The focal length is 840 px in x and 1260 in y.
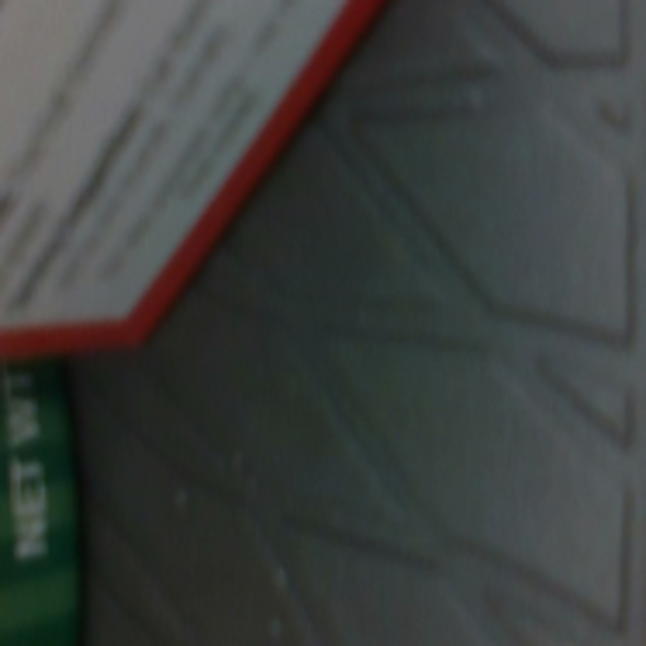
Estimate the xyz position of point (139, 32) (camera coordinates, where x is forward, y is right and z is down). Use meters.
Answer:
(0.042, -0.009, -0.010)

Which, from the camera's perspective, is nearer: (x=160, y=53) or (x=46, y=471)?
(x=160, y=53)

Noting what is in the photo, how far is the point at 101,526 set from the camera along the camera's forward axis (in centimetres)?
7.3

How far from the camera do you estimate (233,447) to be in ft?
0.210

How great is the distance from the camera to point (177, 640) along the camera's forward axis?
0.068 meters

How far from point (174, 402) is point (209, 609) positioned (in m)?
0.011

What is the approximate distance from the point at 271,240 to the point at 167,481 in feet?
0.055

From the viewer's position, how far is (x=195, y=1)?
0.043m

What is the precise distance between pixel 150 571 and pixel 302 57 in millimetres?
33

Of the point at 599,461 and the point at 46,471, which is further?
the point at 46,471

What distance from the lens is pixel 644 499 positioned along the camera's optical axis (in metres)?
0.046

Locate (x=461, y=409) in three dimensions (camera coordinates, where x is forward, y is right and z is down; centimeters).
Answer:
(5.3, 0.9, 0.4)

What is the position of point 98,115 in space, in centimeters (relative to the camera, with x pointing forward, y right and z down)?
(4.5, -1.2, -0.7)

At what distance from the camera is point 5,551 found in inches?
2.72

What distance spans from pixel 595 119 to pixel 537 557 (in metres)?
0.017

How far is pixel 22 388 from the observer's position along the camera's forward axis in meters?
0.072

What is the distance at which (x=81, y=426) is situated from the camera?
7.5 centimetres

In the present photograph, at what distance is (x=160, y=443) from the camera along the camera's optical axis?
6.9cm
